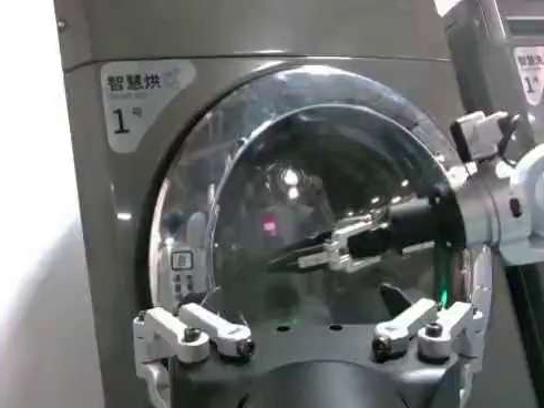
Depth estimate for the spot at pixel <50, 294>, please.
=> 119.1 centimeters.
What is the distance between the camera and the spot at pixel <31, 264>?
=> 119.1 centimeters.
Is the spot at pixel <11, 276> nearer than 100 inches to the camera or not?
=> Yes.
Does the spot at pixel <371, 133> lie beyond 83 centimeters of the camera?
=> No.
